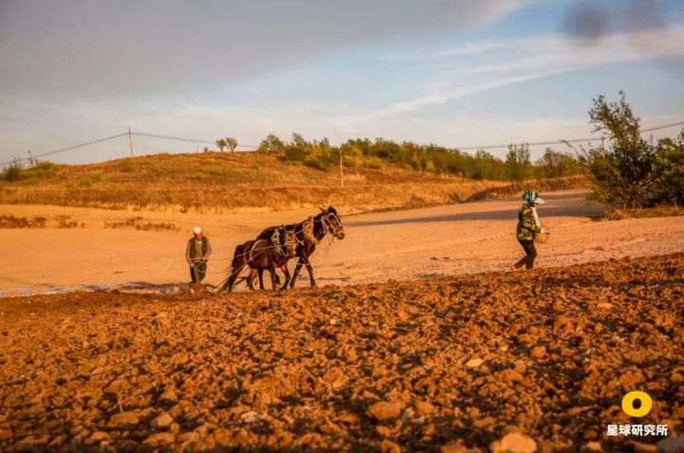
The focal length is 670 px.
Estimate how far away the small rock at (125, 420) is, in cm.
641.8
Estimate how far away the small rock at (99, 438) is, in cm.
597.7
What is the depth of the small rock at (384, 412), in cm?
602.7
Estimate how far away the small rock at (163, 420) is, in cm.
625.8
